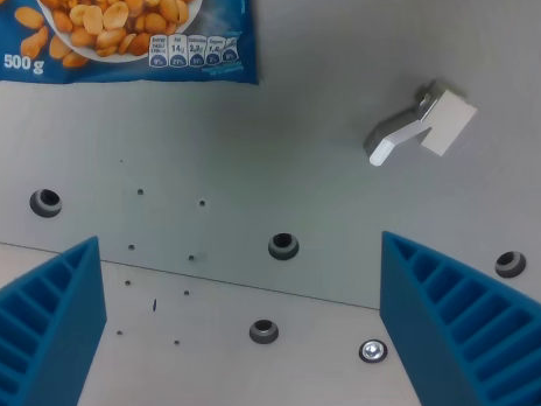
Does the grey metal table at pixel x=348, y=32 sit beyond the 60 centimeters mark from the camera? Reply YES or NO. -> NO
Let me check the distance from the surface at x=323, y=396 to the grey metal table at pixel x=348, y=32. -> 23.0 centimeters
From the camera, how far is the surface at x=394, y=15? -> 36.2 centimeters
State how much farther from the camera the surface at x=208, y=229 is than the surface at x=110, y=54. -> 6.5 centimeters
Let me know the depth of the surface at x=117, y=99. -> 37.3 centimeters
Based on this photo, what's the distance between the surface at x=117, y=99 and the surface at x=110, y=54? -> 3.7 centimeters
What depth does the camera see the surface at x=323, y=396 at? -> 45.5 centimeters
